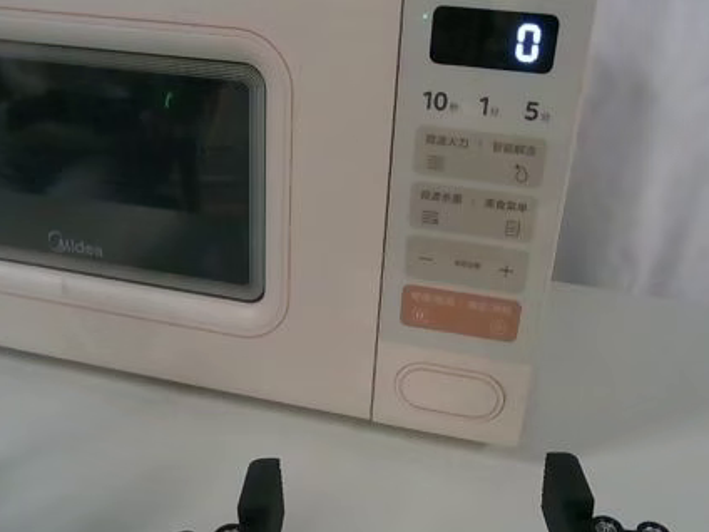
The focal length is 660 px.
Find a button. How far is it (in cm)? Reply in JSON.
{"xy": [453, 388], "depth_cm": 34.5}
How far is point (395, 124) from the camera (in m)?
0.302
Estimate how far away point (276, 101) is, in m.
0.311
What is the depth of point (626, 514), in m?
0.333
